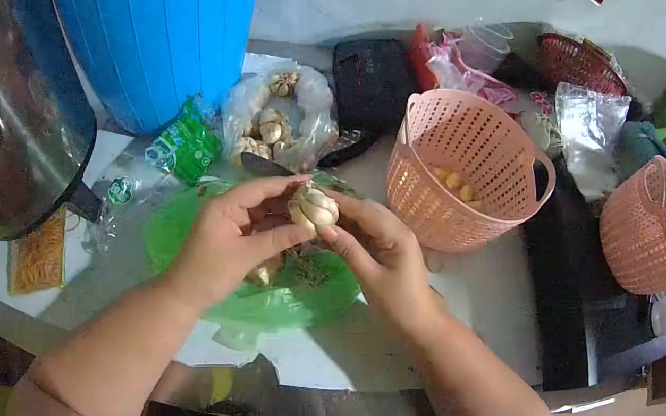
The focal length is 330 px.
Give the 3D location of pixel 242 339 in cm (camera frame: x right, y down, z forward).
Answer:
(-9.3, 13.3, 30.5)

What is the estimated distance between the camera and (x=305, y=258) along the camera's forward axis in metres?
0.34

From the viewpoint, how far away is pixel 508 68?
0.43 metres

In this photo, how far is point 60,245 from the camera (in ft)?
0.94

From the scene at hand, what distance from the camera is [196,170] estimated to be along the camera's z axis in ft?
1.24

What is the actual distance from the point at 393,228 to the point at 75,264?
1.208 feet

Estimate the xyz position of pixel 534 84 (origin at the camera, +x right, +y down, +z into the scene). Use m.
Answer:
(0.313, -0.200, 0.415)

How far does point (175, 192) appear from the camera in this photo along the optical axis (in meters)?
0.37

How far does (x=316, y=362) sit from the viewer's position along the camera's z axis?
30.4cm

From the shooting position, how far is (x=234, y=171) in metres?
0.37

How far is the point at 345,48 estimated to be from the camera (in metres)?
0.48

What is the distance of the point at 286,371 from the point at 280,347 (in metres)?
0.03

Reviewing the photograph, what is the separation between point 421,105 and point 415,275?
0.21m

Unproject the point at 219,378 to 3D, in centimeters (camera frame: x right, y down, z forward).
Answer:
(-11.7, 17.2, 28.6)

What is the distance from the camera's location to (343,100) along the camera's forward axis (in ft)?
1.53
